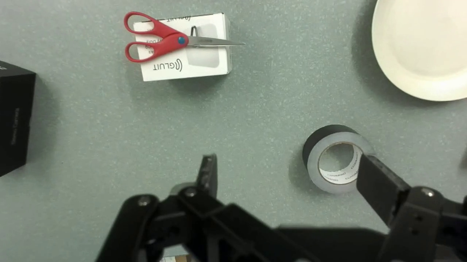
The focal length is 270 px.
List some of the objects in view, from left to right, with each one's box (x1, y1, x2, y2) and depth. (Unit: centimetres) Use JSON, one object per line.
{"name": "black box", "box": [0, 61, 36, 176], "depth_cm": 48.7}
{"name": "red scissors", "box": [124, 11, 244, 63], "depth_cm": 38.5}
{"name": "white cardboard box", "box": [134, 13, 232, 82], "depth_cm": 40.2}
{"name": "roll of black tape", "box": [302, 125, 374, 194], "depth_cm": 49.0}
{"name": "white plate", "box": [372, 0, 467, 101], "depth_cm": 45.2}

